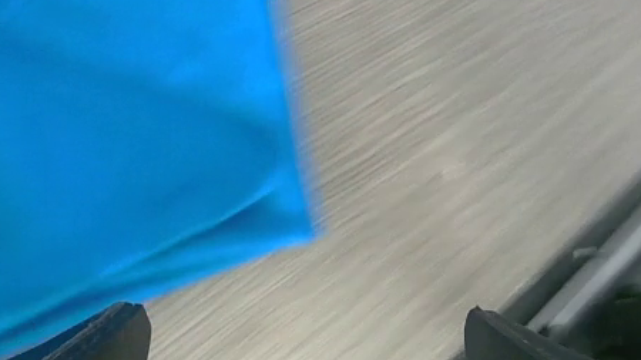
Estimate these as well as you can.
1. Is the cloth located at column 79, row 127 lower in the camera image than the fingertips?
No.
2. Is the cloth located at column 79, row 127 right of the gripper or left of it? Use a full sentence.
To grasp the cloth located at column 79, row 127, the jaws have to slide left.
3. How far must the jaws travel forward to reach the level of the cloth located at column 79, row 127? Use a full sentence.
Along the gripper's pointing direction, the cloth located at column 79, row 127 lies ahead of the fingertips by 3.1 in.
